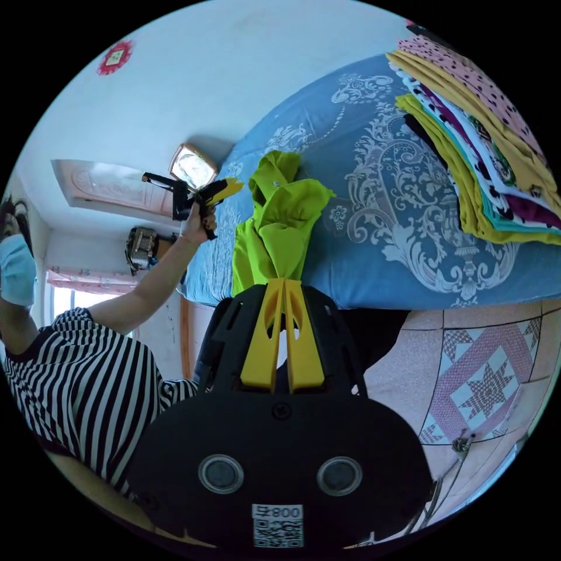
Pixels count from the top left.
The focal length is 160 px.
Of the spot at pixel (169, 217) and the spot at pixel (160, 337), which sits deeper in the scene?
spot at pixel (160, 337)
What's the z-distance of the spot at pixel (409, 200) from the camera? Give it in mm. Number only.
190
depth check: the spot at pixel (395, 228) vs the spot at pixel (427, 291), which is farther
spot at pixel (395, 228)
